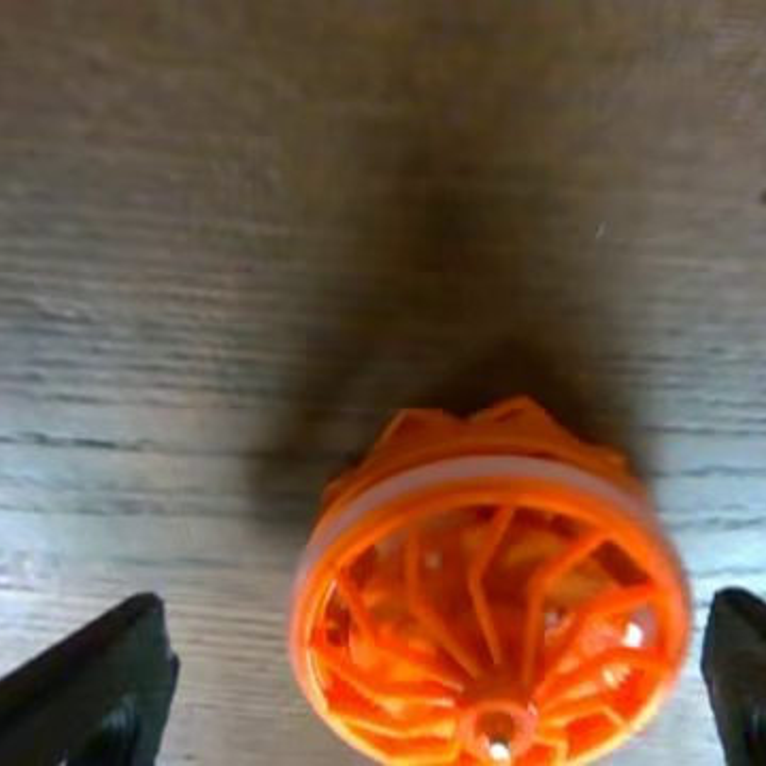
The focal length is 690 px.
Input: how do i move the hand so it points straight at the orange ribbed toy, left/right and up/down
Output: 0.6 centimeters to the right, 1.3 centimeters up
